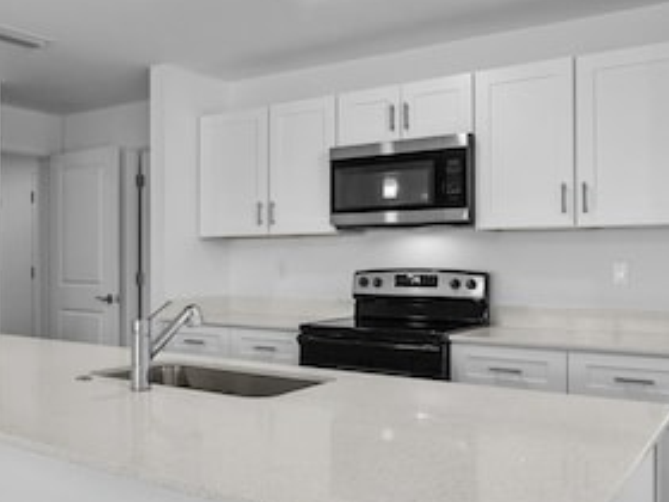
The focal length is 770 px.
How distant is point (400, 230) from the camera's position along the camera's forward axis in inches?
171

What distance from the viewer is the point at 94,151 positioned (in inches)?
220

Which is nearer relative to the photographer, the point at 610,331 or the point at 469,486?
the point at 469,486

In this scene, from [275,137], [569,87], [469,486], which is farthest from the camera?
[275,137]

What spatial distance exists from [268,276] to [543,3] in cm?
225

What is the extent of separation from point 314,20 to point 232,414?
8.69 ft

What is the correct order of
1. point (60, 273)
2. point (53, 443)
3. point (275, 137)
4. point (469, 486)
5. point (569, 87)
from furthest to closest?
point (60, 273) → point (275, 137) → point (569, 87) → point (53, 443) → point (469, 486)

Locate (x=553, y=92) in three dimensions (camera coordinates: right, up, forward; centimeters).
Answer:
(99, 72, 369)

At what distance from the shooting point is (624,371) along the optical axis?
10.4 ft

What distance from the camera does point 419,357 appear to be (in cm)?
355

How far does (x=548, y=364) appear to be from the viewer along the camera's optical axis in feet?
10.9

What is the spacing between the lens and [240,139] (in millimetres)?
4647

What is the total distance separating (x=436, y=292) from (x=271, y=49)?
1.64 metres

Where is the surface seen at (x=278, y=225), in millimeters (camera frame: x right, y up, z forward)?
(-336, 142, 4487)

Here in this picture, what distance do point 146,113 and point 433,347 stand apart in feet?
10.2

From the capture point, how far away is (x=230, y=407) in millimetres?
1802

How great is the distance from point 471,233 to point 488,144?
1.90 feet

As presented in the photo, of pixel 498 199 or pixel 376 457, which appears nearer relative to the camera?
pixel 376 457

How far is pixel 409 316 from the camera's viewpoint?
164 inches

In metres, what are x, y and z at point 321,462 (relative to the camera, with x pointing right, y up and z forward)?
(-0.03, -0.37, 1.34)

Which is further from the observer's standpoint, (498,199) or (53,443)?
(498,199)

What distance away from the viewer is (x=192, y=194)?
189 inches

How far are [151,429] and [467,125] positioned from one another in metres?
2.73
